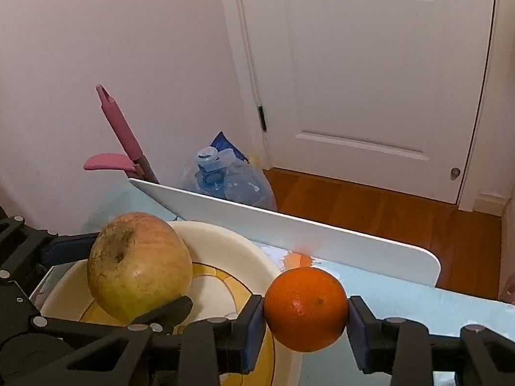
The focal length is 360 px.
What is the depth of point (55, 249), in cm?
18.7
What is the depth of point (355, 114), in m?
1.167
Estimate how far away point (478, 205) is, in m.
1.228
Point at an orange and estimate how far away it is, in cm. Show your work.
Position in the image: (306, 308)
Edges: (290, 268), (322, 348)
Span in the image = √((322 − 290)² + (348 − 268)²) = 86 px
Physical span ≈ 3.2 cm
Distance from the camera = focal length × physical span / span in the image = 360 × 3.2 / 86 = 13.4 cm
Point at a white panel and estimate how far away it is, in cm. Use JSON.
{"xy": [298, 230], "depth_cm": 25.4}
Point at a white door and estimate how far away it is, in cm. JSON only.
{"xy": [366, 55], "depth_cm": 99.0}
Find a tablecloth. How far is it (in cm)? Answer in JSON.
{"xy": [468, 313], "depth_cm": 22.5}
